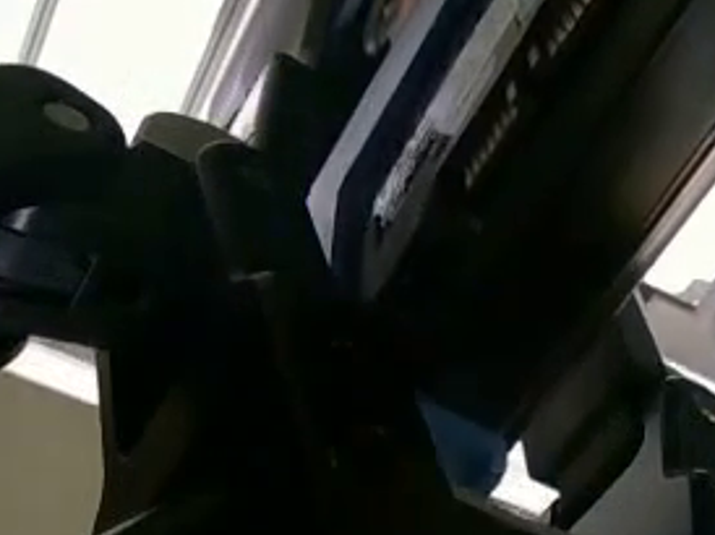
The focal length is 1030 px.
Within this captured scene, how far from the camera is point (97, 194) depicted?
0.099 meters

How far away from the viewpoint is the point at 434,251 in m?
0.096

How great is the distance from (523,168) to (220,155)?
1.49 inches

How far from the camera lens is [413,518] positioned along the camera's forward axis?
0.247 ft

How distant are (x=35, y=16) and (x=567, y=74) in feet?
0.617

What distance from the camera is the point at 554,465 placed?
0.124 m

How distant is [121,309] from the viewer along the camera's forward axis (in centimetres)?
10.0

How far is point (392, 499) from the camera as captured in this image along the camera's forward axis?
0.249 feet

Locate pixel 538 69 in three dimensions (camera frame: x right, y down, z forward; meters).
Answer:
(0.016, -0.017, 0.089)

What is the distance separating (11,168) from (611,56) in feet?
0.174

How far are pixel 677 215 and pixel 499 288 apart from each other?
18mm

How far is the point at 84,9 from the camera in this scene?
243mm

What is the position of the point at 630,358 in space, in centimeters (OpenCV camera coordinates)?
(3.2, 1.1, 12.1)

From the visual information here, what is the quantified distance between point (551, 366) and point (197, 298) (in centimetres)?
3.5

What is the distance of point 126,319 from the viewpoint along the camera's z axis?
3.97 inches

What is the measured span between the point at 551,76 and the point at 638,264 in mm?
19

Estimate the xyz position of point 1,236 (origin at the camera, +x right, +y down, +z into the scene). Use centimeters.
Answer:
(-3.1, -0.3, 9.2)

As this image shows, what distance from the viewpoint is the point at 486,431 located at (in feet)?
0.323
